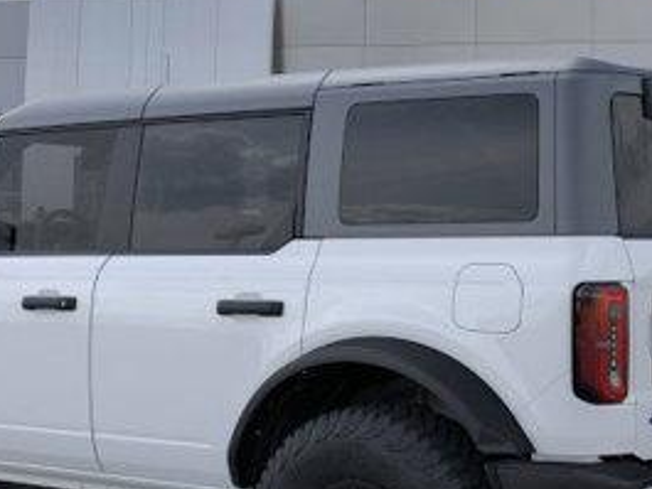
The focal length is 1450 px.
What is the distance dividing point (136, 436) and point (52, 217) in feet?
3.17

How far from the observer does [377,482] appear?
14.3 ft

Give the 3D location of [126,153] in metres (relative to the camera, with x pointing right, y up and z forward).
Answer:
(-0.74, 0.34, 5.33)

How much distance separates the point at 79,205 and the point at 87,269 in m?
0.30

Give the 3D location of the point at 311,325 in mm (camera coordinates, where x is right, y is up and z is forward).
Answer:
(-47, -258, 4599)

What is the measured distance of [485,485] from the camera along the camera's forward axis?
4310 millimetres

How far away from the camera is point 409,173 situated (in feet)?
15.2

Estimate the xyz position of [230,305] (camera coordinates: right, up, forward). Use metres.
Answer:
(-0.32, -0.20, 4.76)

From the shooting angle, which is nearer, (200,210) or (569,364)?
(569,364)

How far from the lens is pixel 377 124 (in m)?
4.75

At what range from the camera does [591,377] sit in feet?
13.5

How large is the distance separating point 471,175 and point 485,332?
529 mm

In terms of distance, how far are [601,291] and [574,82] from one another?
0.67 metres

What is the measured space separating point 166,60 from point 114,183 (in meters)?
22.5

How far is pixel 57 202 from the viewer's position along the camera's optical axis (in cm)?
548

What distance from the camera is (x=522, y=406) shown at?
4.19 metres

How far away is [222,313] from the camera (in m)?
4.78

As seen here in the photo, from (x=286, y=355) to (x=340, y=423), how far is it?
31 cm

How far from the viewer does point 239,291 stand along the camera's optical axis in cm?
478

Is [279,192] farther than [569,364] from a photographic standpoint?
Yes

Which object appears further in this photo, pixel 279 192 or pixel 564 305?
pixel 279 192
